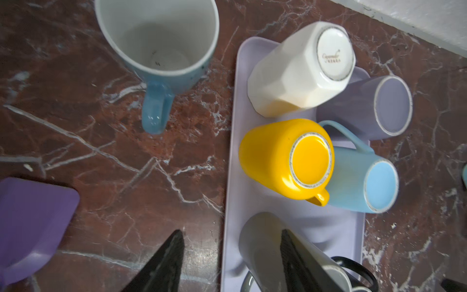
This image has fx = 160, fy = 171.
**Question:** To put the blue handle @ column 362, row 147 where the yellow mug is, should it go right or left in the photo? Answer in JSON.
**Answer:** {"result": "left"}

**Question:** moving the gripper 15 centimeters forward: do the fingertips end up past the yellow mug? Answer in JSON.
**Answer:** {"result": true}

